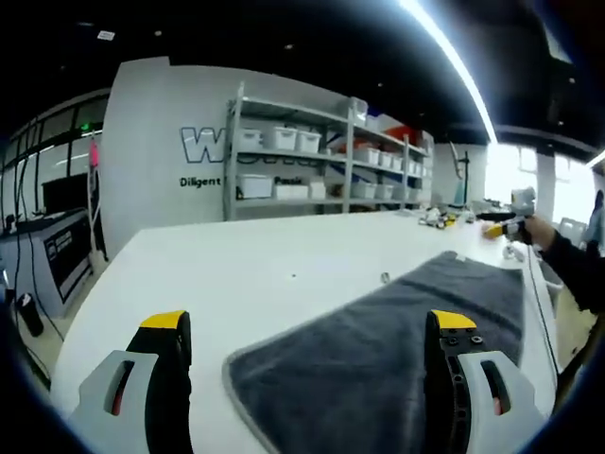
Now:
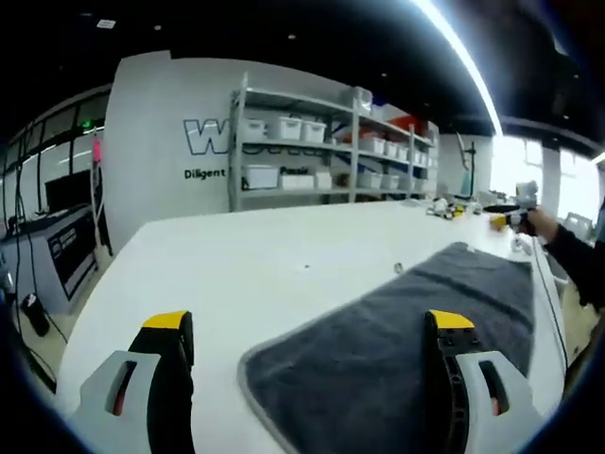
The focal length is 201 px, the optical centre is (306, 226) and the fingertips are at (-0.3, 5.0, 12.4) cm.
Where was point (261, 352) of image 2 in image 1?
[245, 355]
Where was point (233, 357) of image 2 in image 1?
[218, 359]
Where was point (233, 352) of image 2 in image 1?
[218, 354]
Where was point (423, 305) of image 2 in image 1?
[409, 313]
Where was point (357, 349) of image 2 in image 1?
[337, 354]
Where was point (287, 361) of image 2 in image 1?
[268, 364]
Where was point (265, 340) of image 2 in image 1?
[249, 344]
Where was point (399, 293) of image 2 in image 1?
[384, 302]
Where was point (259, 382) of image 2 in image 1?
[242, 383]
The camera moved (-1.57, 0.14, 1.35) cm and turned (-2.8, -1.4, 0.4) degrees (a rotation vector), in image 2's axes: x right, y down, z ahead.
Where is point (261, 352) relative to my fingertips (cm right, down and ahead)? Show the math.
In image 1: (245, 355)
Lens distortion: too large to triangulate
Depth ~ 19.1 cm
Right of the camera ~ -5.1 cm
Down from the camera ~ 14.3 cm
Offset = (right, down, depth) - fingertips = (-5.1, 14.3, 19.1) - (-0.3, 5.0, 12.4) = (-4.8, 9.3, 6.7) cm
If I closed now, would that point be between the fingertips? no
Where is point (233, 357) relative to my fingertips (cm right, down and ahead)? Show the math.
In image 1: (218, 359)
Lens distortion: too large to triangulate
Depth ~ 18.1 cm
Right of the camera ~ -8.3 cm
Down from the camera ~ 14.9 cm
Offset = (right, down, depth) - fingertips = (-8.3, 14.9, 18.1) - (-0.3, 5.0, 12.4) = (-8.0, 9.9, 5.7) cm
If I closed now, would that point be between the fingertips? no
